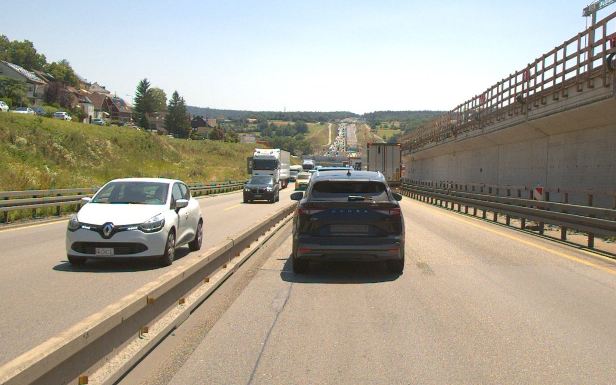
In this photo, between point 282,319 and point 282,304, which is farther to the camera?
point 282,304

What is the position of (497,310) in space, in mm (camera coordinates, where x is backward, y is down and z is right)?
(-8115, 1330, 2226)

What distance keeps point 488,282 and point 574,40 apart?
55.4ft

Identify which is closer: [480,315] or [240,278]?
[480,315]

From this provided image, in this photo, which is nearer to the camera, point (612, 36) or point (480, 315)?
point (480, 315)

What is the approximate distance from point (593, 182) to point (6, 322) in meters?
22.6

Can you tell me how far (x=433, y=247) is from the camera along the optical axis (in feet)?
50.1

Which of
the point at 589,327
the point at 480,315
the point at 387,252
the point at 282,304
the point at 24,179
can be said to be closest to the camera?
the point at 589,327

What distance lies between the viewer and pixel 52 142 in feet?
190

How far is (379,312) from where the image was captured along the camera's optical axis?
313 inches

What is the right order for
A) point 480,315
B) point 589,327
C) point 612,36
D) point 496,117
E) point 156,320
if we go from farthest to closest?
1. point 496,117
2. point 612,36
3. point 480,315
4. point 589,327
5. point 156,320

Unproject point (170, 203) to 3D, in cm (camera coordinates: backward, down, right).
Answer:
(-1319, 19, -256)

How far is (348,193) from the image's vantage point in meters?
10.5

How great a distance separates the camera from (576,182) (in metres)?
27.2

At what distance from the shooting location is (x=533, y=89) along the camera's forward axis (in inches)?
1147

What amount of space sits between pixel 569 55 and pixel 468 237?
34.7 ft

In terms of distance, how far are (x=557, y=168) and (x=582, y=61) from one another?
718 centimetres

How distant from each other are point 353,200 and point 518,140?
28230 millimetres

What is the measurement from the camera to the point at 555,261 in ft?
41.9

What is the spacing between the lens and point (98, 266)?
39.5 ft

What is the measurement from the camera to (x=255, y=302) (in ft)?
28.6

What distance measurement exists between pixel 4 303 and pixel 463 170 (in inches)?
1879

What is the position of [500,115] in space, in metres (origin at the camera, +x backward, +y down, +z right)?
(-35.30, -3.80, 9.94)
